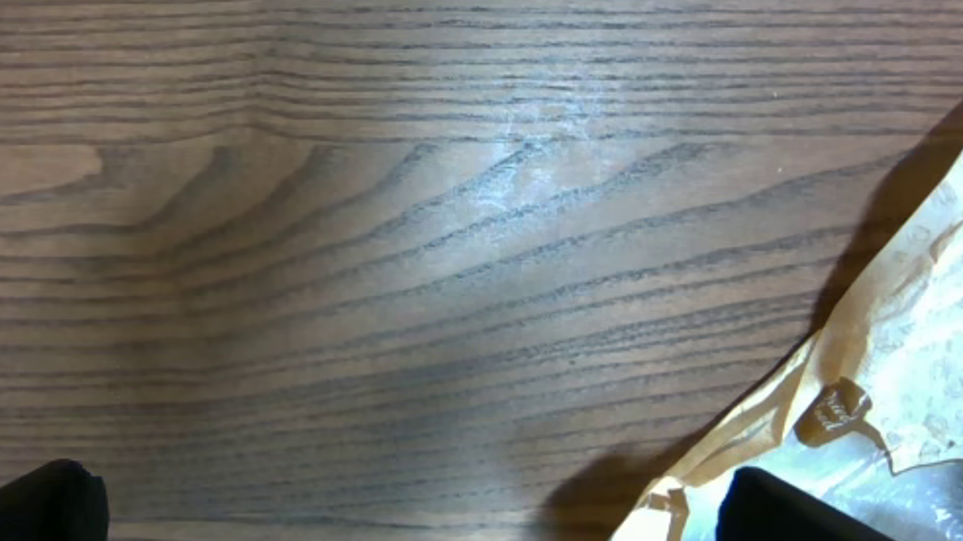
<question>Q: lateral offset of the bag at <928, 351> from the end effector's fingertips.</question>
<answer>6.5 inches right</answer>
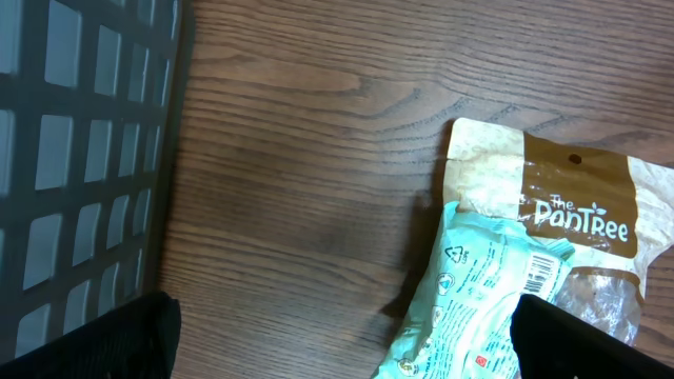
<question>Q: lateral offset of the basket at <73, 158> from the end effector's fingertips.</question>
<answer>3.9 inches left</answer>
